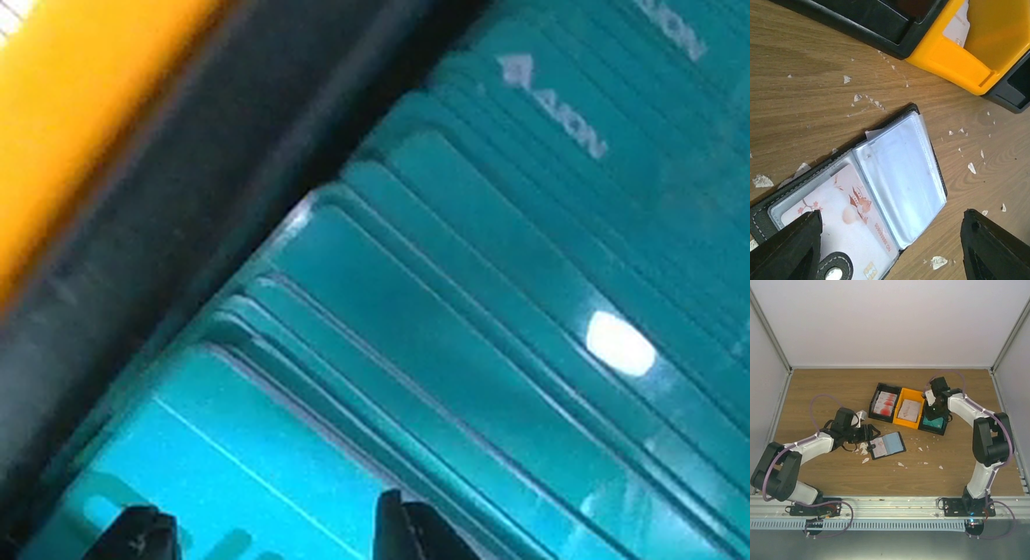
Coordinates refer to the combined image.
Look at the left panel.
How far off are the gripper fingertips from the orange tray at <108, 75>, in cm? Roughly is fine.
6 cm
